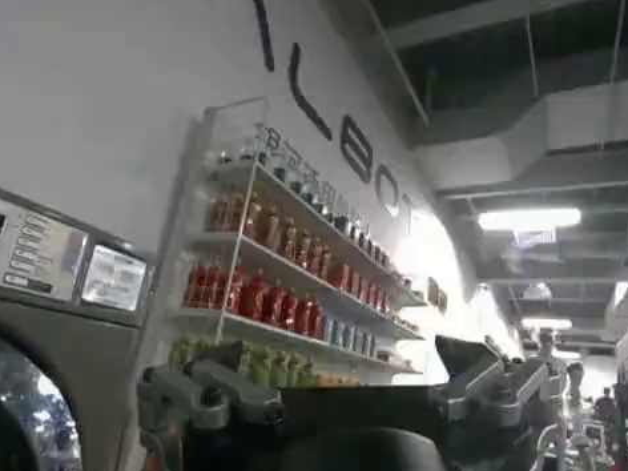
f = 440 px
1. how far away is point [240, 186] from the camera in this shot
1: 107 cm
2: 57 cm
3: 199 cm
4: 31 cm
3: 199 cm
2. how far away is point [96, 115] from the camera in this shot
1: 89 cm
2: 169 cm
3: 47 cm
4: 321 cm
2: 169 cm
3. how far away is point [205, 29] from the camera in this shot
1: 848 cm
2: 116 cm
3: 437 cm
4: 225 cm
4: 225 cm
